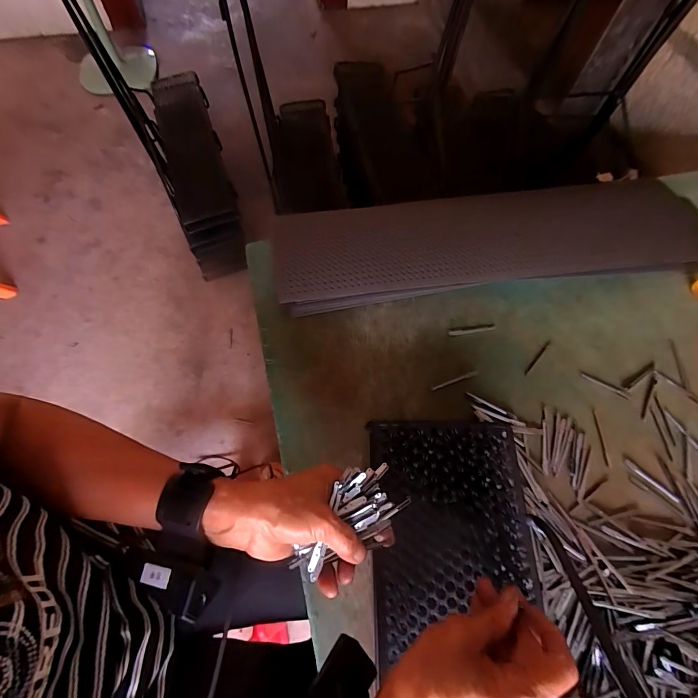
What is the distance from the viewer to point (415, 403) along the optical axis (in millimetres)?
452

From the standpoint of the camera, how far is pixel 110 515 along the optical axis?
0.28m

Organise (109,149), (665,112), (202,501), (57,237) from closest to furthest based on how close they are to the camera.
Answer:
(202,501), (665,112), (57,237), (109,149)

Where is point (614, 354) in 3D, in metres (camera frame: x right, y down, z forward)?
(0.365, 0.007, 0.496)

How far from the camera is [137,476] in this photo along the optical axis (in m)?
0.28

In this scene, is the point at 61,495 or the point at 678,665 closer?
the point at 61,495

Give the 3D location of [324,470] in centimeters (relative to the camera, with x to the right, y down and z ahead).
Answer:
(-2.1, 10.1, 30.2)

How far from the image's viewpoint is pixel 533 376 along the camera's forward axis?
47.4cm

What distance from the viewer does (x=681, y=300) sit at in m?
0.54

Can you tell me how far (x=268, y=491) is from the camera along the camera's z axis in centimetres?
26.9

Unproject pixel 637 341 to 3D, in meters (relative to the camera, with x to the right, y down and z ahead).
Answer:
(0.404, -0.010, 0.506)

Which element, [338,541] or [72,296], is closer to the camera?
[338,541]

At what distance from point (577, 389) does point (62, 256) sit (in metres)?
1.43

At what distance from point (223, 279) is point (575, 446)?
1.03 m

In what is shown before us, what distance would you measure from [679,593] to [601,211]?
53.0cm

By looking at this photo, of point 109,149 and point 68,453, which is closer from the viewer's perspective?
point 68,453

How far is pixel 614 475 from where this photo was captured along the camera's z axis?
0.42 metres

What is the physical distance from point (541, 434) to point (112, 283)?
1233 mm

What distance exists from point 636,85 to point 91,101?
6.021 feet

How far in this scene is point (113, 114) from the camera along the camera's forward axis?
133.4 cm

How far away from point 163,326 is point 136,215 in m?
0.45

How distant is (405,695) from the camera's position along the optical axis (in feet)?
0.74

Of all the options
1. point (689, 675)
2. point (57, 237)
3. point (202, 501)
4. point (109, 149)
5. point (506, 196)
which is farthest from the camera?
point (109, 149)
